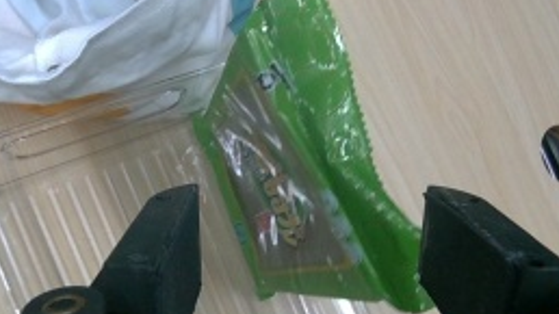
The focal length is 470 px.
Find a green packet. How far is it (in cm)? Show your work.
Position in the image: (330, 239)
Opposite edges: (245, 27), (353, 298)
Span in pixels = √((353 − 245)² + (298 − 27)²) = 292 px
Physical span ≈ 10.6 cm
Depth = focal length × physical span ÷ span in pixels = 470 × 10.6 ÷ 292 = 17.1 cm
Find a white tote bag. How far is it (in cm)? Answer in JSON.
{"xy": [14, 16], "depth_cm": 25.3}
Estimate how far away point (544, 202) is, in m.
0.364
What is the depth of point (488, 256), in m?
0.077
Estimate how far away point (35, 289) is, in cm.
25.4
